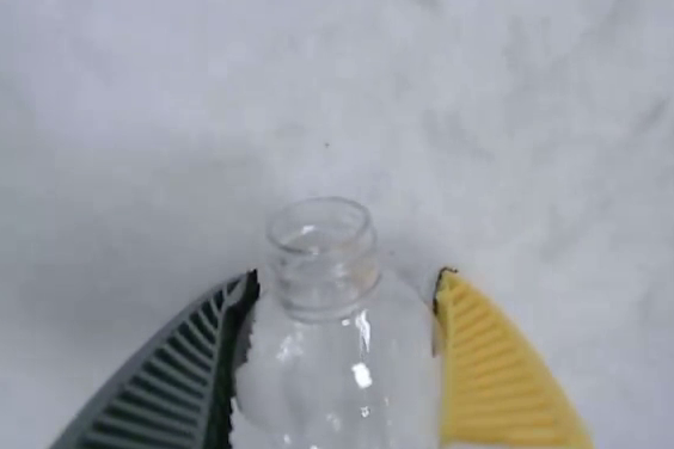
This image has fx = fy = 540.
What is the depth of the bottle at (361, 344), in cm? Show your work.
True size ≈ 4.9 cm
Edge pixels: (239, 341), (436, 347)
Apparent size = √((436 − 239)² + (347 − 341)²) = 197 px
Distance = focal length × true size ÷ apparent size = 540 × 4.9 ÷ 197 = 13.4 cm
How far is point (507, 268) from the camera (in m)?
0.133
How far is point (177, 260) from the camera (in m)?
0.136
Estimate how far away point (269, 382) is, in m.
0.128
